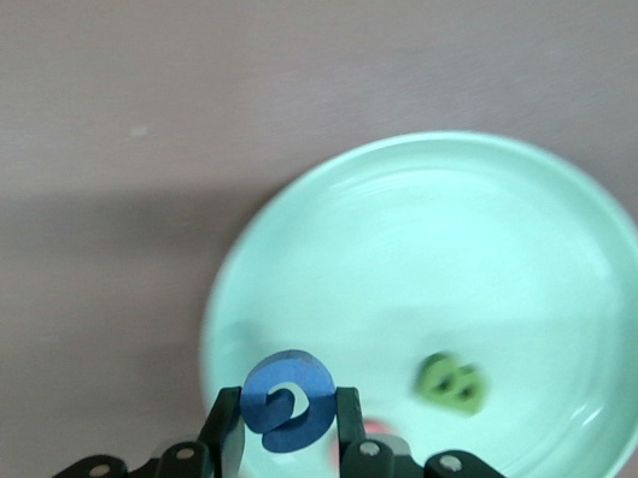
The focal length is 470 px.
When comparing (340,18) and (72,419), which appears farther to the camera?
(72,419)

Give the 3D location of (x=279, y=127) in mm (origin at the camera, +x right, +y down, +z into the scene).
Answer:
(-18, -50, 209)

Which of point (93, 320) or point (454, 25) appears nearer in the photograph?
point (454, 25)

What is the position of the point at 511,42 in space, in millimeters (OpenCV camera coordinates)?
(84, -86, 202)

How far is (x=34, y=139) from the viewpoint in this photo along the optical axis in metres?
0.209

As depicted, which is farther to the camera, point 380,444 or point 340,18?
point 340,18

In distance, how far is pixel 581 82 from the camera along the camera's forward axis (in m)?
0.205

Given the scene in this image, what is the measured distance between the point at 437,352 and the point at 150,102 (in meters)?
0.175

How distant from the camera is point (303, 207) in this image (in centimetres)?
20.0

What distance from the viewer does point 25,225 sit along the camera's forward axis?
0.706 feet

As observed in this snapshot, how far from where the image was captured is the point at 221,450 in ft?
0.403

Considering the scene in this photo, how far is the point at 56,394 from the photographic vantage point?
0.750ft

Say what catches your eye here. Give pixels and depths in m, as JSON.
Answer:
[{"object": "blue letter", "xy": [288, 401], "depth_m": 0.151}, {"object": "pale green plate", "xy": [473, 254], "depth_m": 0.214}, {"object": "green letter", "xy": [451, 383], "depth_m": 0.219}]

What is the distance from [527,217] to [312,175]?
99mm

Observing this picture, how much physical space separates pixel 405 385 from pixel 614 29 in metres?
0.185

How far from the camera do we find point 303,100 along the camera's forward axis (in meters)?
0.207

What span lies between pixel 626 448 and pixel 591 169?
0.413 feet

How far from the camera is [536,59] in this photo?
0.203 meters
